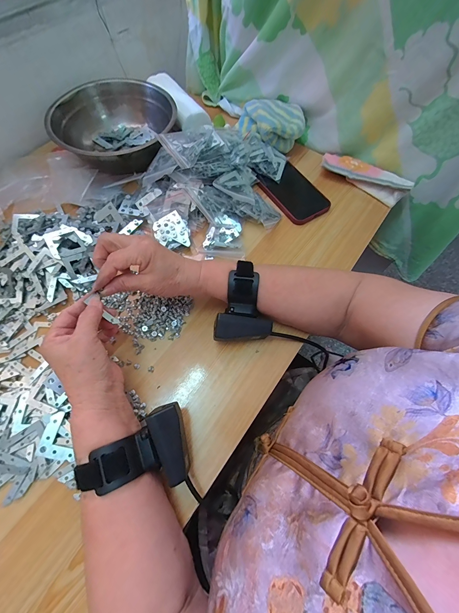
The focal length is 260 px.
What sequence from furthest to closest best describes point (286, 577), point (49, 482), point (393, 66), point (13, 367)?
point (393, 66), point (13, 367), point (49, 482), point (286, 577)

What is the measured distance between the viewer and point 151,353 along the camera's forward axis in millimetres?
339

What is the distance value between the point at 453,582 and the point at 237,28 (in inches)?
26.38

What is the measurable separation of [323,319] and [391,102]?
365mm

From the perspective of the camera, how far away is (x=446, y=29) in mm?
327

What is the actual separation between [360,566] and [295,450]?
0.08 meters

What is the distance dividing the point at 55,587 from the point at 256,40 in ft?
2.48

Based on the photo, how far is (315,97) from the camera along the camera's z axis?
0.48 m

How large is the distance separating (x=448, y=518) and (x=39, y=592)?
0.35 meters

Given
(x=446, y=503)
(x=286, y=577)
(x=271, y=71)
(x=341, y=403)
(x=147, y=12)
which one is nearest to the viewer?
(x=446, y=503)

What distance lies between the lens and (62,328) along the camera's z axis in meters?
0.27

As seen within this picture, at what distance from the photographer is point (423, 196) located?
0.47 m

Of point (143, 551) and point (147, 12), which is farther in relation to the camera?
point (147, 12)

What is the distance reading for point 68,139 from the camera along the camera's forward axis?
18.64 inches

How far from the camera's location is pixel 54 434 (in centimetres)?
29.0

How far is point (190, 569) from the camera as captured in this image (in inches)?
9.20

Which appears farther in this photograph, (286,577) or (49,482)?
(49,482)

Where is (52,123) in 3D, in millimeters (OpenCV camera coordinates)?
(-290, -299, 431)

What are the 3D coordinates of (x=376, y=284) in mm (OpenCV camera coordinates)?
(165, -24, 296)

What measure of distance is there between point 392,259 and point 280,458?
541 millimetres

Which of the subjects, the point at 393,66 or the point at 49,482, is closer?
the point at 49,482

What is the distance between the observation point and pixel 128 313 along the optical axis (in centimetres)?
36.2

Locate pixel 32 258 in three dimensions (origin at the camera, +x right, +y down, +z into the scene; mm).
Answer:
(-275, -67, 367)
